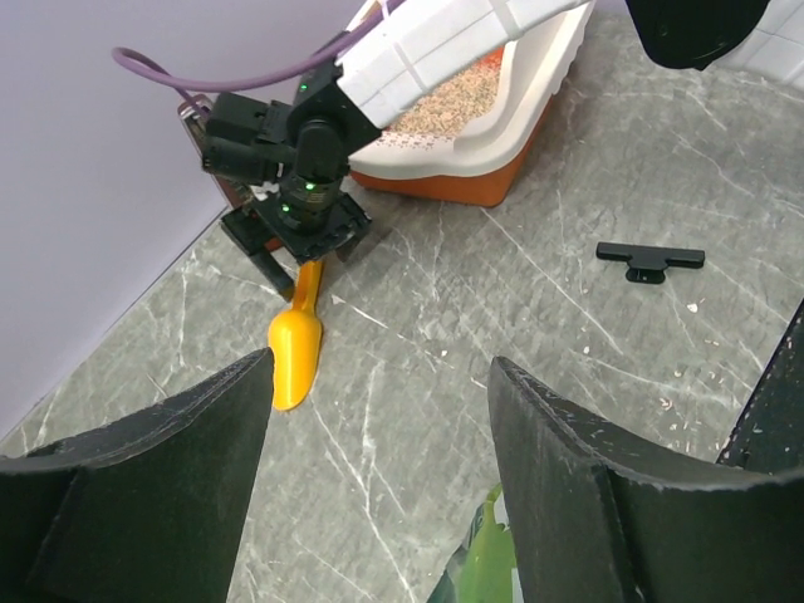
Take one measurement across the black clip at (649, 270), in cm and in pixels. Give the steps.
Physical size ≈ 3.8 cm
Endpoints: (648, 283), (651, 247)
Size in pixels = sqrt((651 - 648)^2 + (283 - 247)^2) = 36 px
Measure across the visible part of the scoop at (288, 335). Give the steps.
Physical size ≈ 6.0 cm
Endpoints: (268, 335), (320, 335)
Size in pixels = 320 - 268 = 52 px
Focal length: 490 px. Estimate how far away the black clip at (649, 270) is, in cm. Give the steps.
Distance from the camera = focal length * physical size / size in pixels = 490 * 3.8 / 36 = 51.7 cm
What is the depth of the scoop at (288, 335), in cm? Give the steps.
Distance from the camera = focal length * physical size / size in pixels = 490 * 6.0 / 52 = 56.5 cm
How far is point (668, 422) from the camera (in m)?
0.419
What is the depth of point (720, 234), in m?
0.494
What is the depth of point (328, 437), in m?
0.514
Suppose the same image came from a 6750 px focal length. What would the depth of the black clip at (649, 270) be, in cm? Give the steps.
Distance from the camera = focal length * physical size / size in pixels = 6750 * 3.8 / 36 = 712.5 cm
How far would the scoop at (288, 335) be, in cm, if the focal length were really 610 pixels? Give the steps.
Distance from the camera = focal length * physical size / size in pixels = 610 * 6.0 / 52 = 70.4 cm
